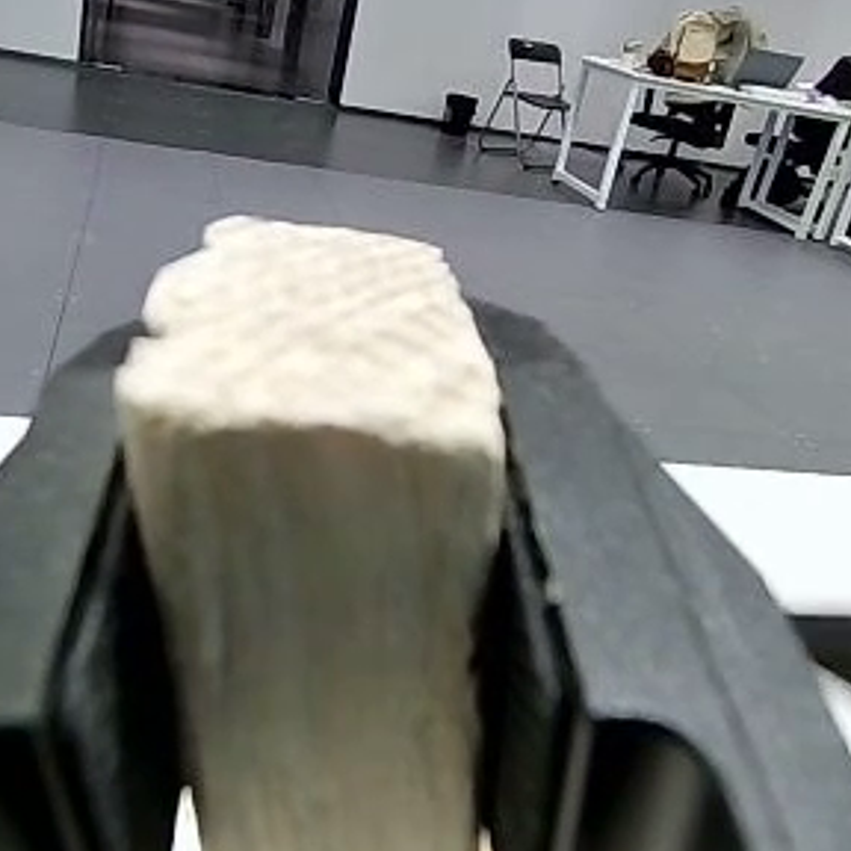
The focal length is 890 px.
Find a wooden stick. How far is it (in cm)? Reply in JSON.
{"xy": [311, 385], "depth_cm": 6.1}
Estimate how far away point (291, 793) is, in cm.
6.9
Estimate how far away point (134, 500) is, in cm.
6.2
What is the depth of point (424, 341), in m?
0.068
